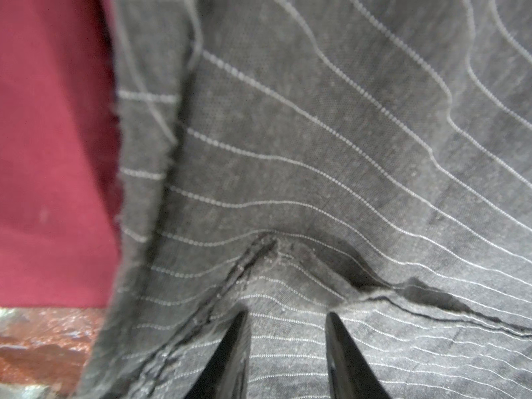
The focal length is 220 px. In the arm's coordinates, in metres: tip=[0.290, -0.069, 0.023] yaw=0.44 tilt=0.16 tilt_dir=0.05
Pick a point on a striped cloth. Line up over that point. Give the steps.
Striped cloth: at (366, 165)
Going straight down, the gripper lands at: (285, 317)
Error right in the image ≈ 0.027 m
Error up in the image ≈ 0.064 m
Image right, in the arm's axes = (cos(yaw), sin(yaw)) = (cos(0.44), sin(0.44)) = (0.905, 0.426)
Image up, in the arm's axes = (-sin(yaw), cos(yaw)) = (-0.426, 0.905)
Move = error right * image right + error up * image up = 0.027 * (0.905, 0.426) + 0.064 * (-0.426, 0.905) = (-0.003, 0.069) m
New position = tip + move = (0.290, -0.069) + (-0.003, 0.069) = (0.287, 0.000) m
Length of the move = sqrt((-0.003)^2 + 0.069^2) = 0.069 m
Lined up to begin with (within 0.02 m)? 0.069 >= 0.02, so no
